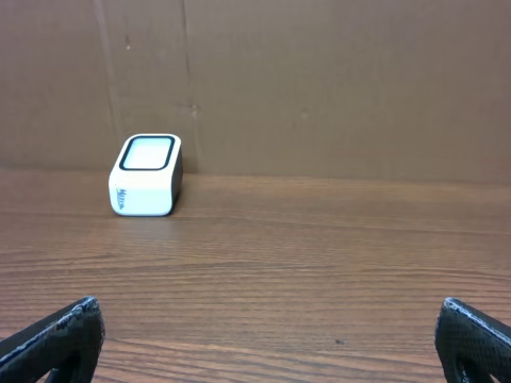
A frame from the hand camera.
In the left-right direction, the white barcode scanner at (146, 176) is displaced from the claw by 17.4 cm left.
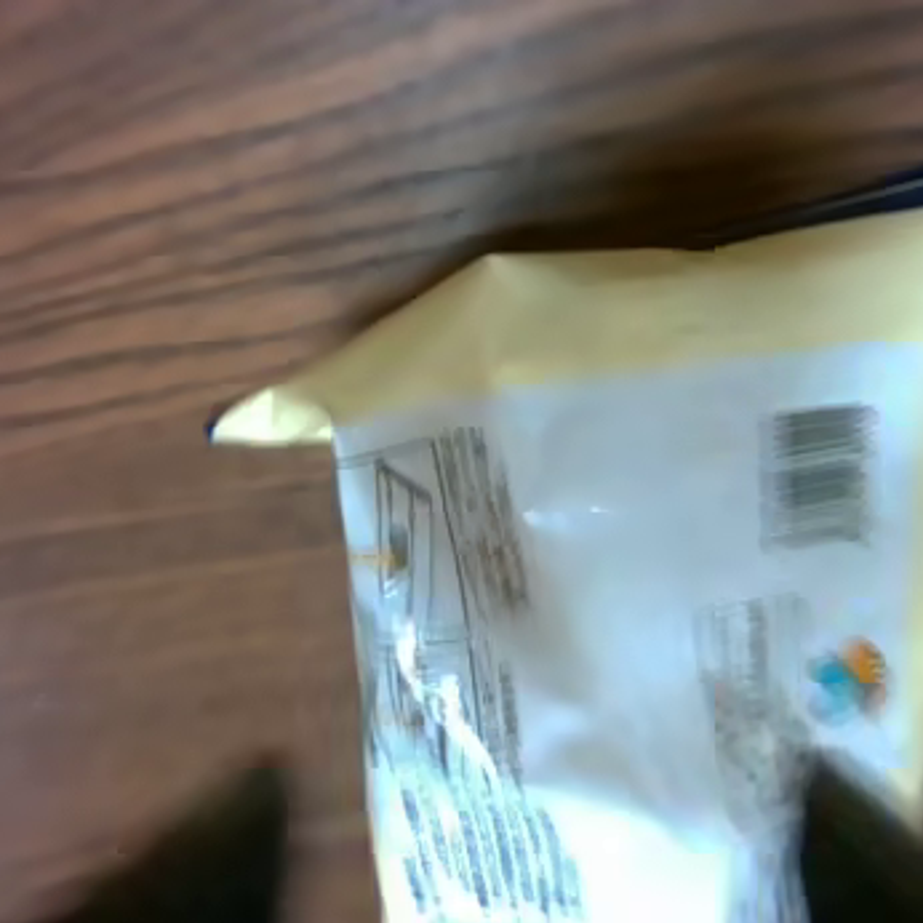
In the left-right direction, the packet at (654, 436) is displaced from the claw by 1.5 cm right.
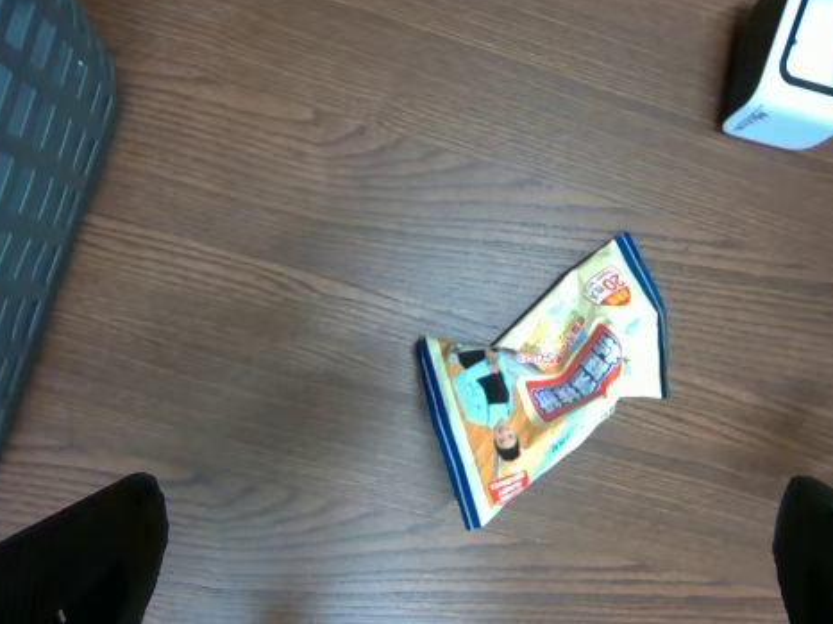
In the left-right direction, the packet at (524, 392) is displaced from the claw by 4.5 cm right.
